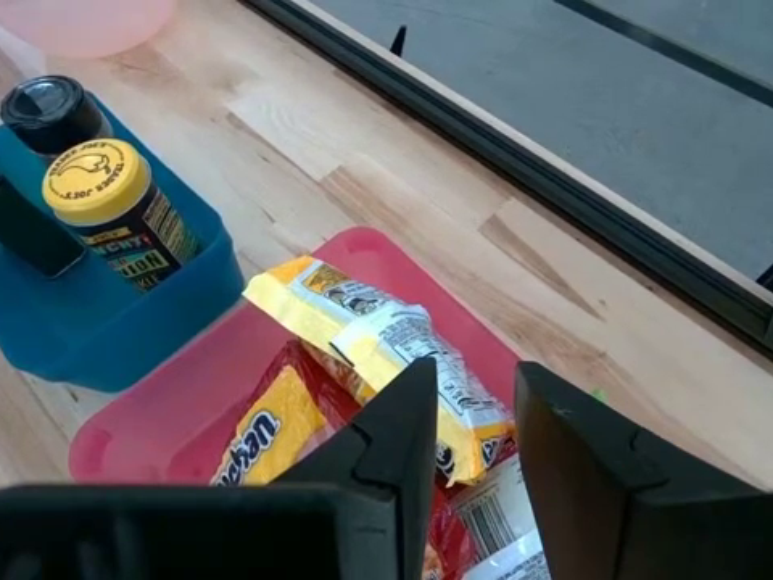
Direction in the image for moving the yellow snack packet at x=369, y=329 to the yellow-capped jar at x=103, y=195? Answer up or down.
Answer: Up.
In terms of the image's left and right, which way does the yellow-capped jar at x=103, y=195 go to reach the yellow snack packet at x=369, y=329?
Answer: Right.
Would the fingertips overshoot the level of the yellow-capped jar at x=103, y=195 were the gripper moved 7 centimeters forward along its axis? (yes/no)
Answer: No.
